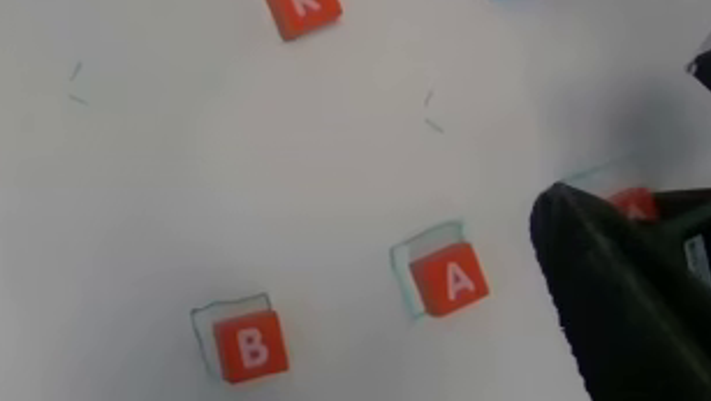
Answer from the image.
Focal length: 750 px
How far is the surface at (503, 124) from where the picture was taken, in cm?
about 43.5 centimetres
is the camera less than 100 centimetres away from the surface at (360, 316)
yes
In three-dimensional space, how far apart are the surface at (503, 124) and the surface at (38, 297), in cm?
about 26.3 centimetres
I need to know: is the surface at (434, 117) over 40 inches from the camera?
no
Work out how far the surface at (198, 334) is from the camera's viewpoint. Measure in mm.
about 357 millimetres
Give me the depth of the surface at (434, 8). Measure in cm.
about 42.5 centimetres
